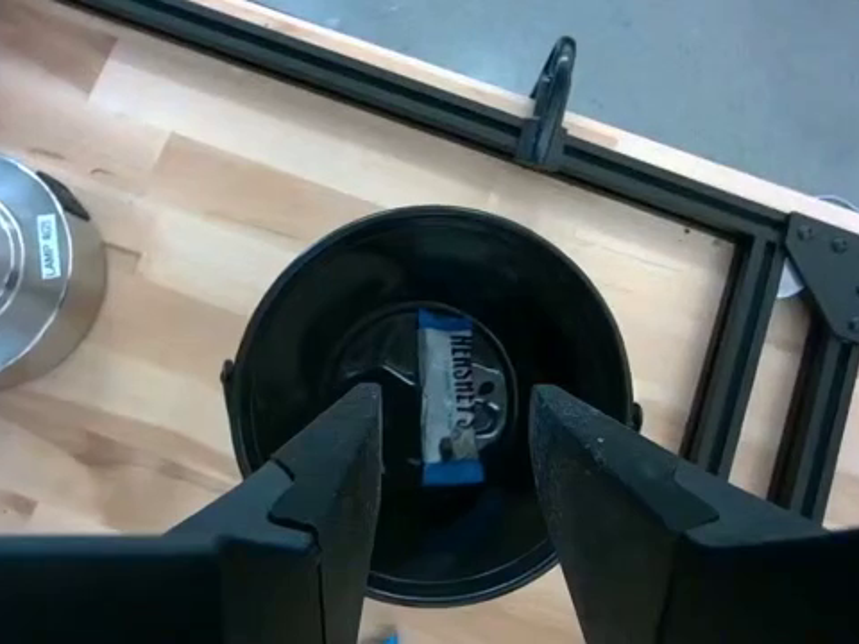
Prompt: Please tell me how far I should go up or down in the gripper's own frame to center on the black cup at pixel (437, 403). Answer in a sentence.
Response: Go 92 millimeters down.

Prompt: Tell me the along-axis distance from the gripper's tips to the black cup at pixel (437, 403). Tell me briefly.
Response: Close to 174 millimeters.

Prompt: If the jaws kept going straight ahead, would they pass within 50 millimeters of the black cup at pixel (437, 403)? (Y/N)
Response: N

